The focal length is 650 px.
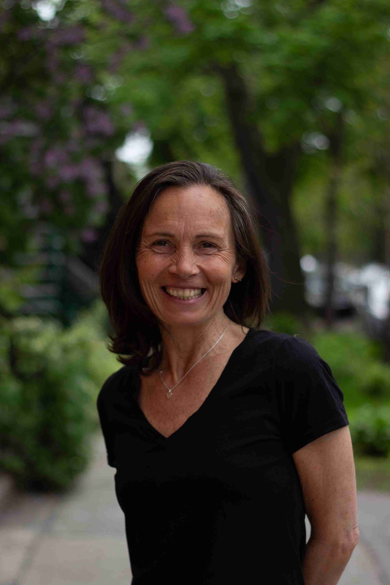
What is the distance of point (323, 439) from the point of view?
1.58m

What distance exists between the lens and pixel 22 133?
4664 millimetres

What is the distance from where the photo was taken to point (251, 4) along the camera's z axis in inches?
401

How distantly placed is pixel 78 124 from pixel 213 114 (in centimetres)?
1165

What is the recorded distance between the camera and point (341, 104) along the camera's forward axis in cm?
953

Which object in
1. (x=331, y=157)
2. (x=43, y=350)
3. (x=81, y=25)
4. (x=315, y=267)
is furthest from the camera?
(x=315, y=267)

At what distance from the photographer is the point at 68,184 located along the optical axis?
4792mm

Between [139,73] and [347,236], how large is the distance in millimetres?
18878

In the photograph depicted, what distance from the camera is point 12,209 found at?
15.0ft

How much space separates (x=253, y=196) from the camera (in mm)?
13388

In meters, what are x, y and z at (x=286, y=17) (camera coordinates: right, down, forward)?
(1.41, -4.25, 10.08)

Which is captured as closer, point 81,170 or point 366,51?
point 81,170

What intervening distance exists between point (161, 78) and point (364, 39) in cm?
406

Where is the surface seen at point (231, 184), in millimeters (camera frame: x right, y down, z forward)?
(101, -300, 1823)

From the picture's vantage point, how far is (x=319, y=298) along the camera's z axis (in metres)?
24.8

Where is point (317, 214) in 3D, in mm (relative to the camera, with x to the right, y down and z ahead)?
(4806, -3073, 25645)

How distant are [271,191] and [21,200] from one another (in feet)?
30.2

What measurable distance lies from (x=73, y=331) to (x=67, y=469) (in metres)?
2.35

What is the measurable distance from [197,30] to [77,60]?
4714mm

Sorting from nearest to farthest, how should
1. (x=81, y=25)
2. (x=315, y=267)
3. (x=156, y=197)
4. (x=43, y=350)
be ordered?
1. (x=156, y=197)
2. (x=81, y=25)
3. (x=43, y=350)
4. (x=315, y=267)

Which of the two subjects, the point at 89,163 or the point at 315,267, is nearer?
the point at 89,163

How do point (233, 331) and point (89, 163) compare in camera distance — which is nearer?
point (233, 331)

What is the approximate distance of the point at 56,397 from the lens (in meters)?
5.23
